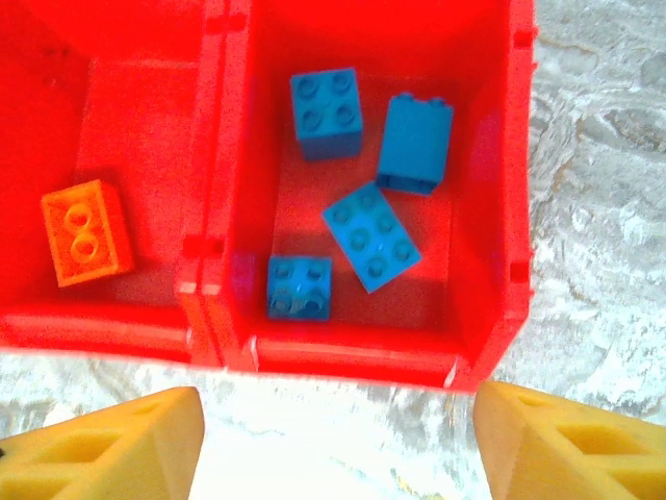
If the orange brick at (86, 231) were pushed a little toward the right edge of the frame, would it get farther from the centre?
no

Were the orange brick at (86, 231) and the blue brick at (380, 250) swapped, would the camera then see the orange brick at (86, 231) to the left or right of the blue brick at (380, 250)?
right

